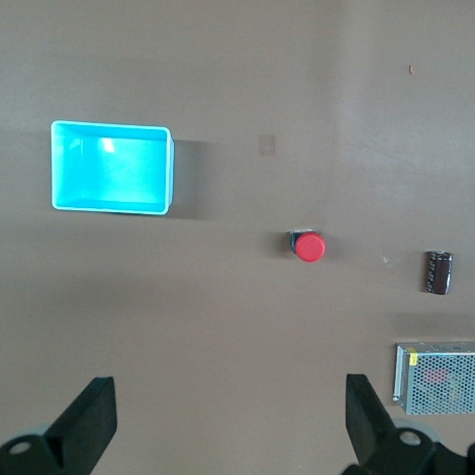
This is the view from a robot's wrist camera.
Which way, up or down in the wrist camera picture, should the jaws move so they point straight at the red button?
Up.
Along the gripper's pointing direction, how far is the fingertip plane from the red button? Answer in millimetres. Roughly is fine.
343 millimetres.
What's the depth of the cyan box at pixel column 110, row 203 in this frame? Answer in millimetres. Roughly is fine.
539 millimetres.
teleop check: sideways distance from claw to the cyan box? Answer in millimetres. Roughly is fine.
Left 193 millimetres.
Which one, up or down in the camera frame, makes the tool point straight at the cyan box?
Up.
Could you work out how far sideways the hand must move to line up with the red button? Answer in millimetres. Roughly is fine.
Right 76 millimetres.
